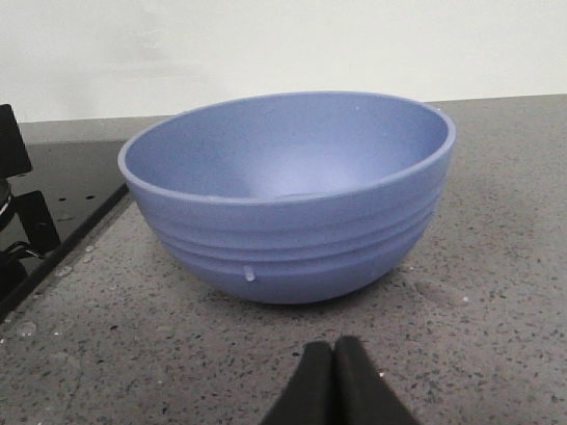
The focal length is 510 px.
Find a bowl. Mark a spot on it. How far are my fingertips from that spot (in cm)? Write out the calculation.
Where the fingertips would meet: at (339, 376), depth ≈ 11.7 cm
Bowl: at (309, 182), depth ≈ 31.0 cm
Forward = object depth - fingertip depth = 31.0 - 11.7 = 19.3 cm
Right of the fingertips ≈ -1.7 cm
Down from the fingertips ≈ -6.6 cm
Distance = √(forward² + right² + down²) = √(19.3² + (-1.7)² + (-6.6)²) = 20.5 cm
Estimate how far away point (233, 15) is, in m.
0.513
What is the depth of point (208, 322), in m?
0.234
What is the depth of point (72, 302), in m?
0.255
